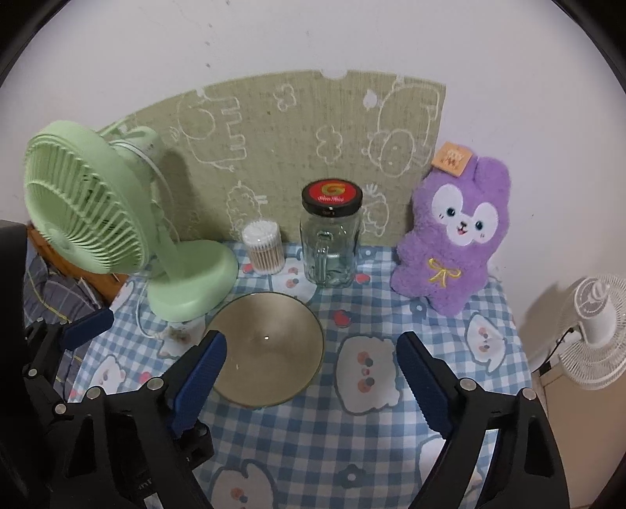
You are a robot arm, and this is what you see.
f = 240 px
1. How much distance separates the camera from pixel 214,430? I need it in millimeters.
Around 214 mm.
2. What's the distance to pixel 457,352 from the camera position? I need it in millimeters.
Around 260 mm.
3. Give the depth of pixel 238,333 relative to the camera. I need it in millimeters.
Around 253 mm.
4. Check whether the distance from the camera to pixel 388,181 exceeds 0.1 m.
Yes.
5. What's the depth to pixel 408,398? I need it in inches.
Around 9.2 in.
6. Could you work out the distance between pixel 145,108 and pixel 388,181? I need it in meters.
Around 0.399 m.
